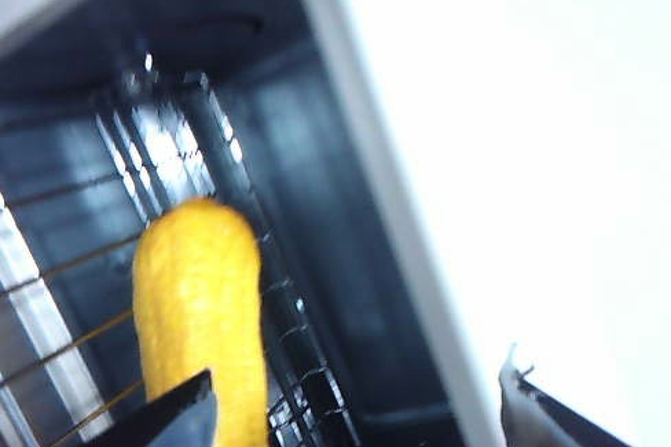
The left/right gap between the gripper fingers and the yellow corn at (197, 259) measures two inches left.
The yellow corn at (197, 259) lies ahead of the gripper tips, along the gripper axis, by three inches.
